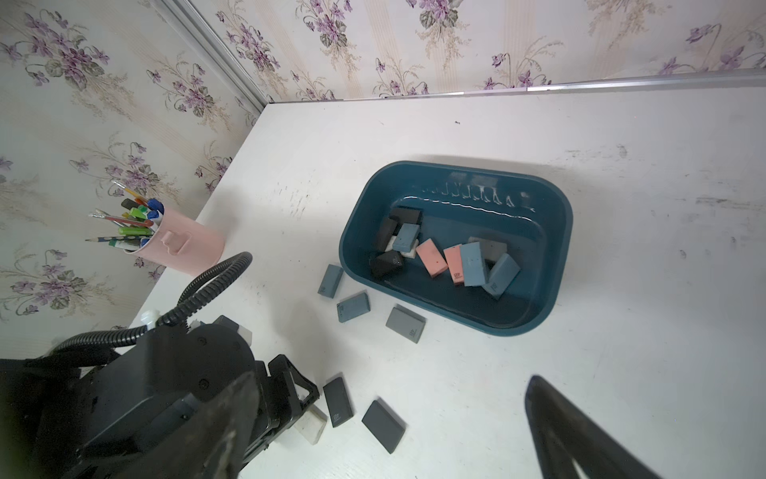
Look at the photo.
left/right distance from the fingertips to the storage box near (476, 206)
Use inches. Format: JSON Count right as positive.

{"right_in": 4.7}

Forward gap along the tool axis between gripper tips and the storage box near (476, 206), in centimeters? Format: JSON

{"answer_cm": 27.9}

